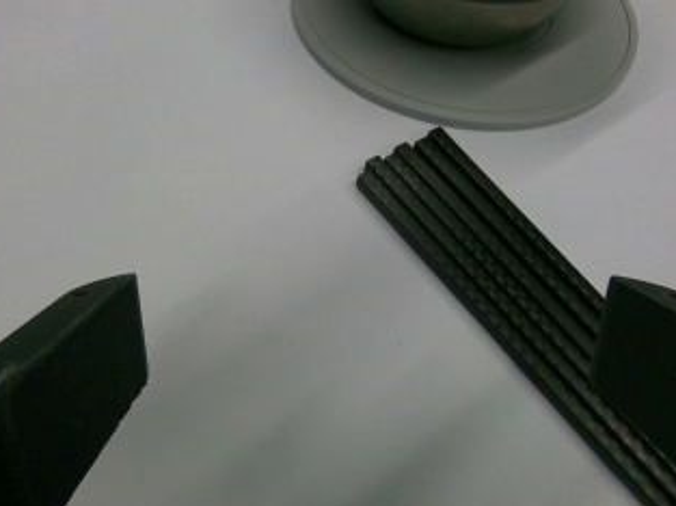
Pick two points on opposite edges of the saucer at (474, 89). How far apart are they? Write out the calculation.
Real span ≈ 13.2 cm
Edge pixels: (322, 65), (629, 65)
Apparent span = 629 - 322 = 307 px
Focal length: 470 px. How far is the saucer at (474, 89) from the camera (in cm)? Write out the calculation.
Depth = focal length · real span / apparent span = 470 · 13.2 / 307 = 20.2 cm
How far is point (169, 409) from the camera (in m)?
0.13
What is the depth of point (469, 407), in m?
0.13
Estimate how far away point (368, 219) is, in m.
0.16
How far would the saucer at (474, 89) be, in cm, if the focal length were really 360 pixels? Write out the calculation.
Depth = focal length · real span / apparent span = 360 · 13.2 / 307 = 15.5 cm
